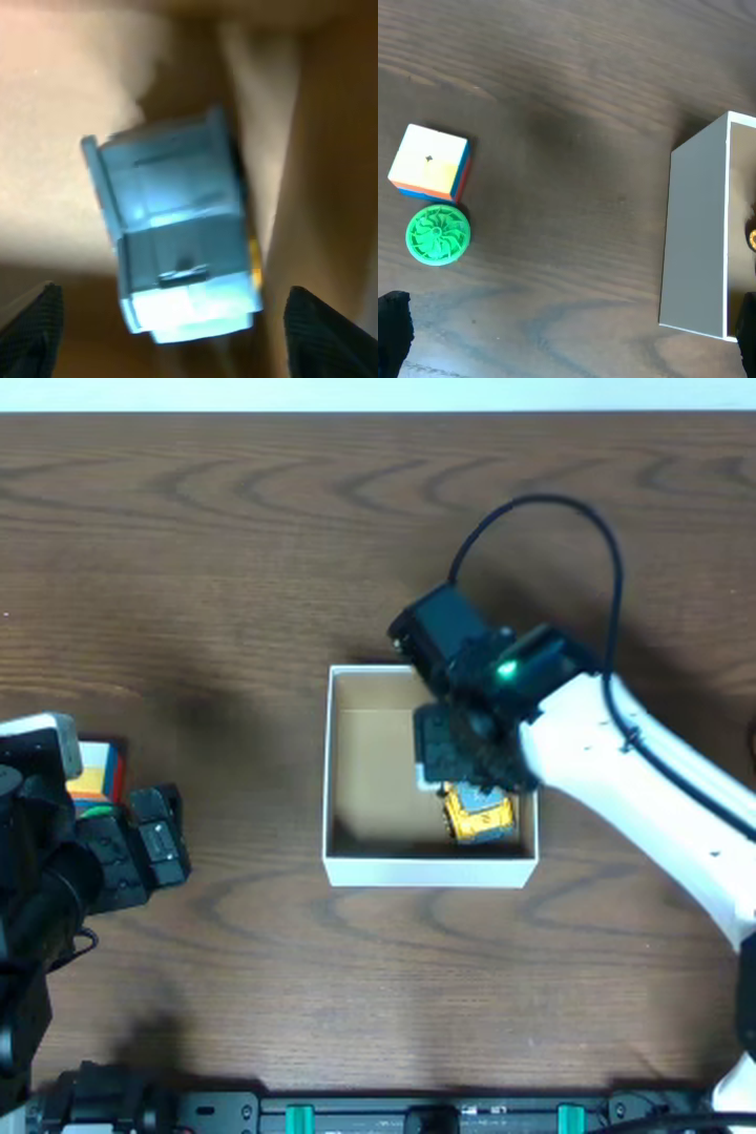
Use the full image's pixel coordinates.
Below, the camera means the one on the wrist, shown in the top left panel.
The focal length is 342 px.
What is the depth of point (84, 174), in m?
0.18
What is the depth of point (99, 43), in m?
0.17
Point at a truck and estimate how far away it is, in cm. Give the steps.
Location: (172, 227)
Endpoints: (113, 246), (247, 214)
Span in pixels = √((247 - 113)² + (246 - 214)²) = 138 px
Physical span ≈ 4.8 cm
Distance from the camera = focal length × physical span / span in pixels = 342 × 4.8 / 138 = 11.9 cm
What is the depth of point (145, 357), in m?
0.21
